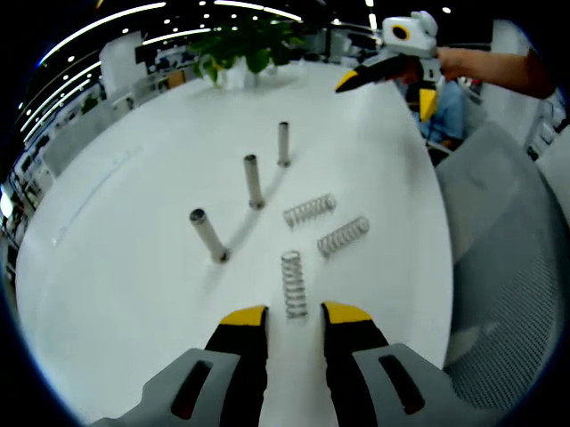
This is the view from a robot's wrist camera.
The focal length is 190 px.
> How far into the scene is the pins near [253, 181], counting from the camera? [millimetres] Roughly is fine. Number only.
163
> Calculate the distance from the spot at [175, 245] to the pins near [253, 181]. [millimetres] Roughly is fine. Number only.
98
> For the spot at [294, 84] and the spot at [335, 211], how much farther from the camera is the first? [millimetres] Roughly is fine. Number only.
350
